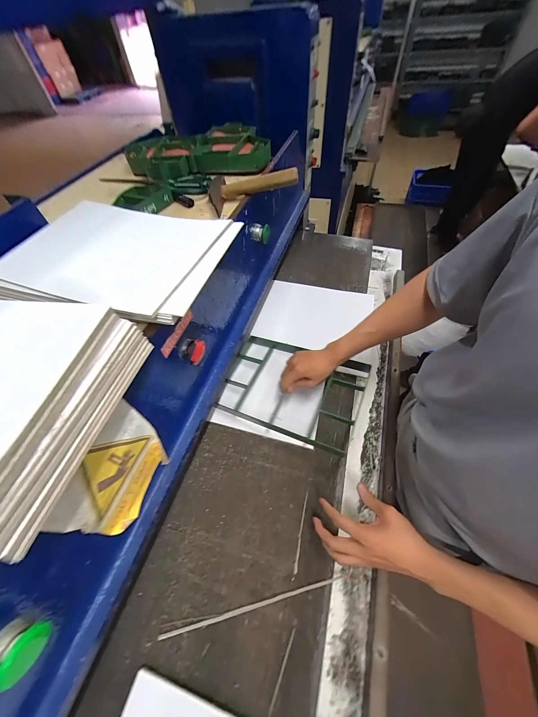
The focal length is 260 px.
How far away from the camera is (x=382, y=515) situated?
15.61 inches

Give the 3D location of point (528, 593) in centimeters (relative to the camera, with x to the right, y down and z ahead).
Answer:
(30.0, 27.1, 30.1)

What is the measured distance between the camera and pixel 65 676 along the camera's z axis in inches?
11.28

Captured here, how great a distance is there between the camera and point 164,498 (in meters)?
0.39

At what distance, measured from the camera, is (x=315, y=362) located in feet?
1.76

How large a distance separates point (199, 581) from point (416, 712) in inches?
43.62

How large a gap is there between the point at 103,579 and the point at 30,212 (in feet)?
1.94

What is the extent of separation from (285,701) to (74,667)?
27.4cm

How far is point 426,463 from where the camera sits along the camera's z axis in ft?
1.19

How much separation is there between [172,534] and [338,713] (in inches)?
13.30

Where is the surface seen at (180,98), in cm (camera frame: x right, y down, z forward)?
(-28.9, -84.6, 84.7)

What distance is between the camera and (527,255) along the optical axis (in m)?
0.23

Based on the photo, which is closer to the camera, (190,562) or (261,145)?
(190,562)

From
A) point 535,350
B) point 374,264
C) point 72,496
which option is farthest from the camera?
point 374,264

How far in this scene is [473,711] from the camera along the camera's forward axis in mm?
886

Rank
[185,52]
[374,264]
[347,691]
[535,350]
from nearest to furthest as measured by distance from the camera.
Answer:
[535,350]
[347,691]
[185,52]
[374,264]

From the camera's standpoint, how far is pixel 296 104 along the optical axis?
106.0 cm

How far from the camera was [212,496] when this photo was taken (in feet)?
1.63

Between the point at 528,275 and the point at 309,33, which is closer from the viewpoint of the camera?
the point at 528,275

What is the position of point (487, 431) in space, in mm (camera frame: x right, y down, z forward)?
(213, 71, 254)

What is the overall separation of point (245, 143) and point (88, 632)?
0.86 meters

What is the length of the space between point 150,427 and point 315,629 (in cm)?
39.3
